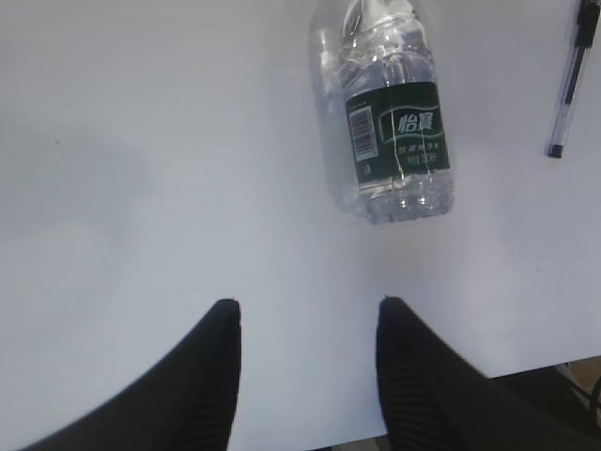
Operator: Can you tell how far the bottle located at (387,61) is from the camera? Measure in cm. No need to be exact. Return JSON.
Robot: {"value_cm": 28}
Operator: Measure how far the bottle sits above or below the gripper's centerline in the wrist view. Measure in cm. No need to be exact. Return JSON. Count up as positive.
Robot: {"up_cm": 6}
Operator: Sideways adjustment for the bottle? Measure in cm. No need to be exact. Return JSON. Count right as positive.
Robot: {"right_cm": 5}
